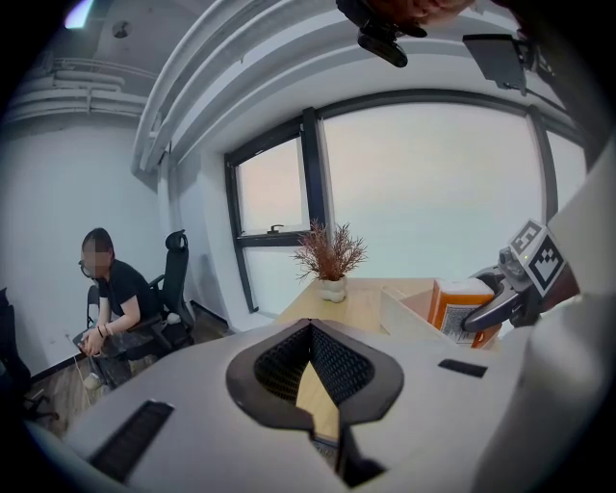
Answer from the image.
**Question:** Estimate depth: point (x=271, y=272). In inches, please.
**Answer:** Around 51.8 inches.

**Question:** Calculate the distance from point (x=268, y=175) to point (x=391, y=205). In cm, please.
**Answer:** Around 94.2 centimeters.

